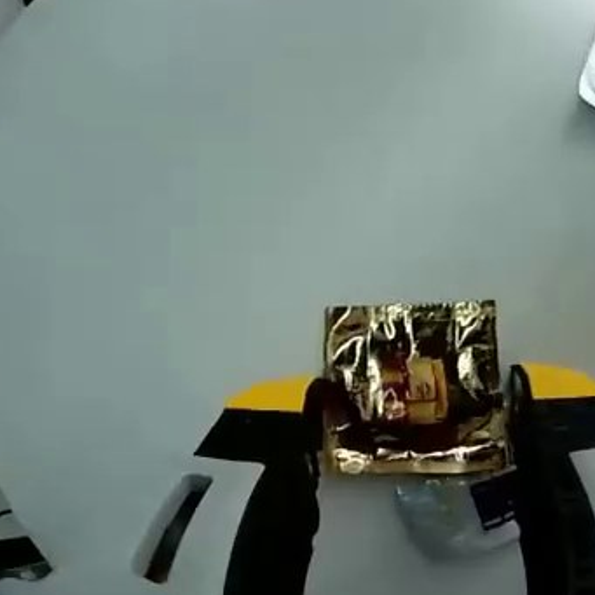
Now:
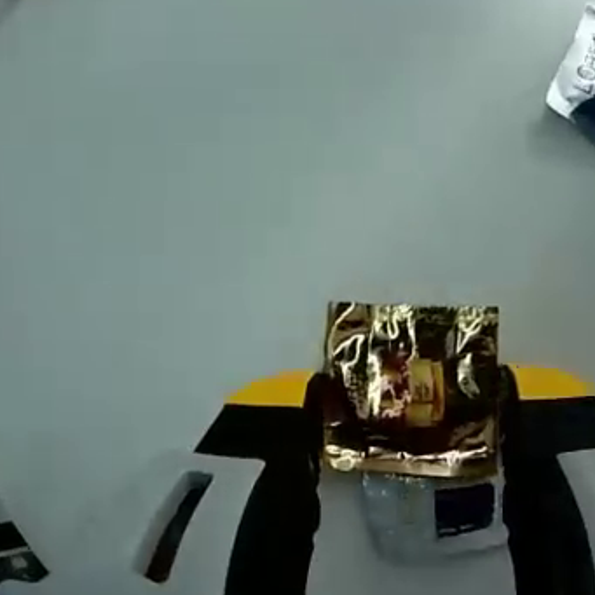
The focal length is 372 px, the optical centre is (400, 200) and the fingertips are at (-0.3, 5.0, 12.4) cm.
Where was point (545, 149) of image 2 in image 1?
[576, 139]
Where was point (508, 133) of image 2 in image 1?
[532, 127]
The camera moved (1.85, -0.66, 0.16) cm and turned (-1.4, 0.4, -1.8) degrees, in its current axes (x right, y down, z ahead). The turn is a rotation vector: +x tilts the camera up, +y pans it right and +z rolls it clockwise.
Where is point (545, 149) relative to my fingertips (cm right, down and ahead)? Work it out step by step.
Match in image 1: (576, 139)
Lens distortion: too large to triangulate
Depth by eye ≈ 15.7 cm
Right of the camera ≈ 6.5 cm
Down from the camera ≈ -2.3 cm
Offset = (right, down, depth) − fingertips = (6.5, -2.3, 15.7) − (-0.3, 5.0, 12.4) = (6.8, -7.3, 3.3) cm
Would closing now pinch that exact spot? no
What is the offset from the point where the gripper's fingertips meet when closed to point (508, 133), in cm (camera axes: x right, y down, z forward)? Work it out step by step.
Match in image 1: (532, 127)
Lens distortion: too large to triangulate
Depth by eye ≈ 16.0 cm
Right of the camera ≈ 4.9 cm
Down from the camera ≈ -3.0 cm
Offset = (right, down, depth) − fingertips = (4.9, -3.0, 16.0) − (-0.3, 5.0, 12.4) = (5.2, -8.0, 3.6) cm
Would closing now pinch that exact spot? no
